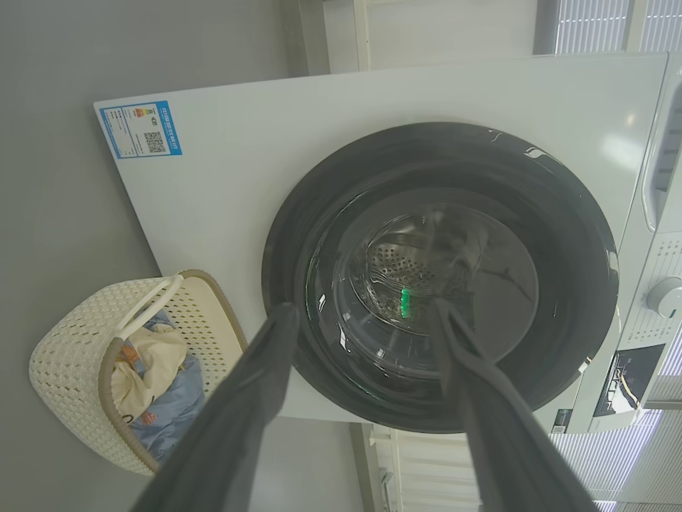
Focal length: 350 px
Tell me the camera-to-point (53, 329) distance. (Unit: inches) 17.5
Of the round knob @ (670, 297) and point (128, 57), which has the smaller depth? round knob @ (670, 297)
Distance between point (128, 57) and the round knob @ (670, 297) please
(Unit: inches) 34.4
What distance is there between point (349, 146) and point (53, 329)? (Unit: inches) 16.6
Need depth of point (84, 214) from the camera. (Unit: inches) 19.9
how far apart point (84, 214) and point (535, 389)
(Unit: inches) 27.2
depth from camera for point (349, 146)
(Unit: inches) 16.3
